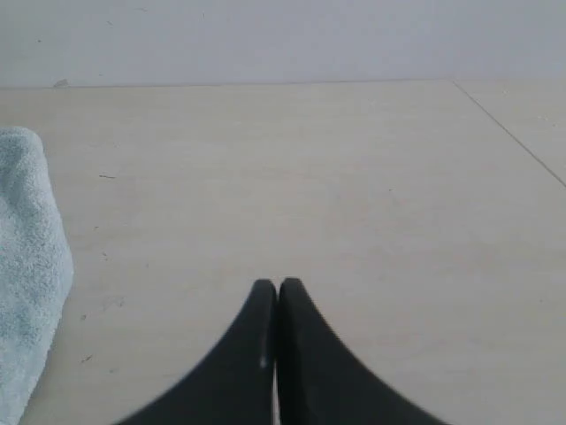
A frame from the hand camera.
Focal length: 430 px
| the spot at (291, 291) distance from viewpoint | 10.9 cm |
| distance from camera to the spot at (463, 408) | 26.3 cm |
| the spot at (338, 91)/the spot at (463, 257) closer to camera | the spot at (463, 257) |
| depth at the spot at (254, 146) | 51.4 cm |
